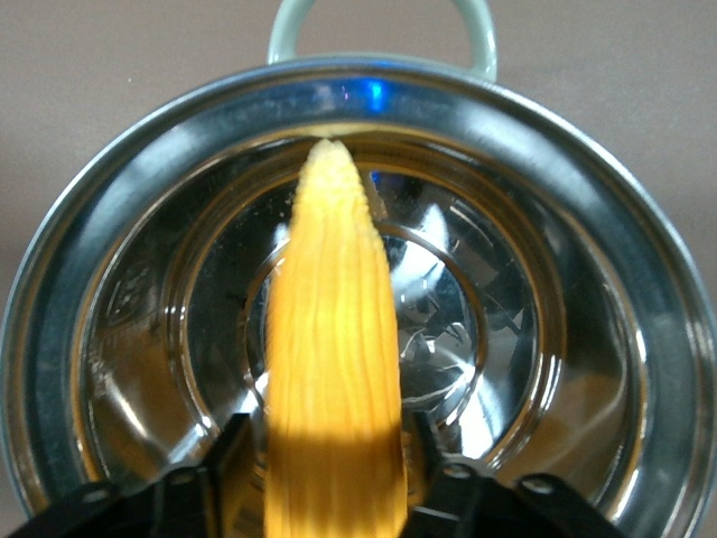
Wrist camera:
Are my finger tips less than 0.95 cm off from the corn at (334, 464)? no
